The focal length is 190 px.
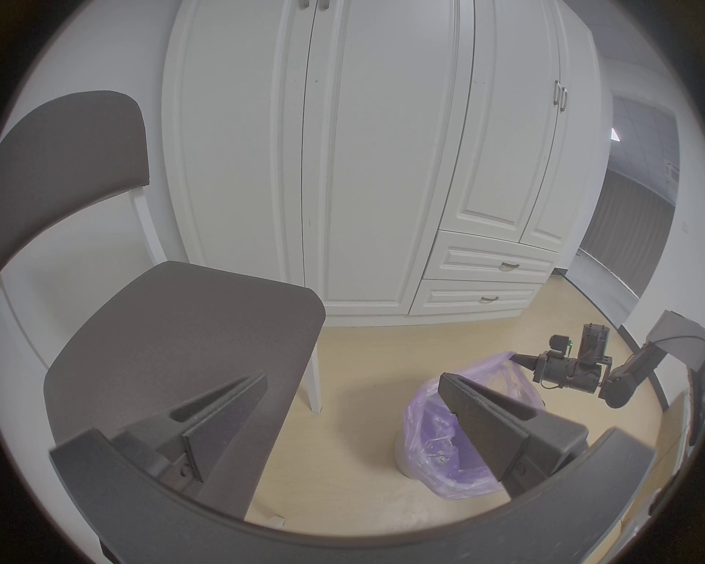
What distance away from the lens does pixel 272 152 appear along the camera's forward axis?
37.6 cm

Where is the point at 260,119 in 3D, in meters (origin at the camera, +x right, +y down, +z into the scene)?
(-0.209, -0.372, 0.325)

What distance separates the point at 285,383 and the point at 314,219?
42.6cm

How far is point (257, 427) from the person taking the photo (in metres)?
0.11

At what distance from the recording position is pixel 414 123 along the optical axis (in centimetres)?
36.3

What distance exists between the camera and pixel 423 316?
0.79 meters

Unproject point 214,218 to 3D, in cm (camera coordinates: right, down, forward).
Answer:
(-38.5, -18.0, 44.6)

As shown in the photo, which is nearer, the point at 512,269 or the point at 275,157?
the point at 275,157

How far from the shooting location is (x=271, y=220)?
477mm

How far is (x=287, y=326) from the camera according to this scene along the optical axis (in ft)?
0.68

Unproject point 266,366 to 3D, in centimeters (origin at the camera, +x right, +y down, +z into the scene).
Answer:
(-8.1, 7.9, 16.1)

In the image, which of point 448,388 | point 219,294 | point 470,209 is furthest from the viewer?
point 470,209

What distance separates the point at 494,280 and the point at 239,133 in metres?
0.99

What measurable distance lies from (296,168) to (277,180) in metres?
0.06

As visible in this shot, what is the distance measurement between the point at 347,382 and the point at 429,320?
1.491 ft

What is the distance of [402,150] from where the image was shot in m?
0.40

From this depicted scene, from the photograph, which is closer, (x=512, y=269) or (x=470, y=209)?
(x=470, y=209)

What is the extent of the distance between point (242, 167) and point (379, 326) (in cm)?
73.4

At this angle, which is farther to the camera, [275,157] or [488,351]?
[488,351]

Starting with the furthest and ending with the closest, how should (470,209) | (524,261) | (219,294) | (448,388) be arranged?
(524,261), (470,209), (219,294), (448,388)

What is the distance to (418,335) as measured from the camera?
772 millimetres

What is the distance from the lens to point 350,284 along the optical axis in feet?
2.08

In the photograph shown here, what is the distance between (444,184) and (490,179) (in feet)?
0.56
